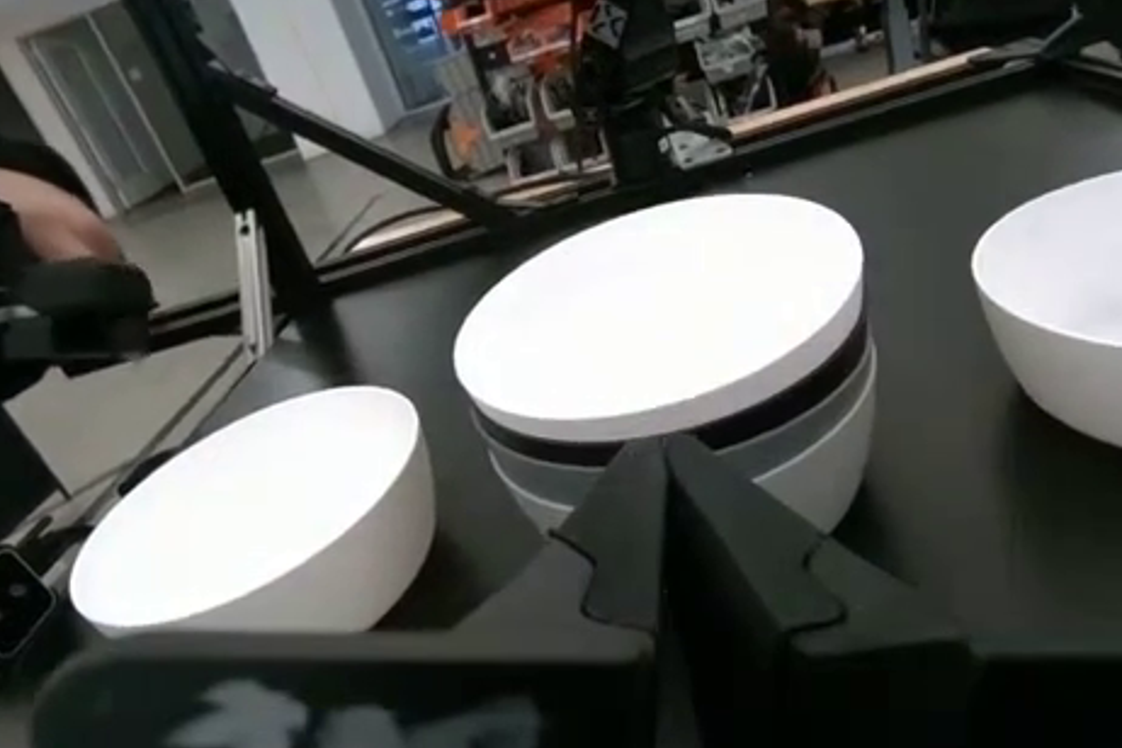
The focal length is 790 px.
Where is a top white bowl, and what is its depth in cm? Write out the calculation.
Pixel: (688, 307)
Endpoints: (465, 386), (861, 254)
Size in the image = √((861 - 465)² + (386 - 254)²) = 417 px
Actual size ≈ 14.4 cm
Distance from the camera = focal length · actual size / size in the image = 790 · 14.4 / 417 = 27.3 cm
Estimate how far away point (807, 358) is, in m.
0.24
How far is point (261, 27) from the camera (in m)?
4.81
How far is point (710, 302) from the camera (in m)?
0.28
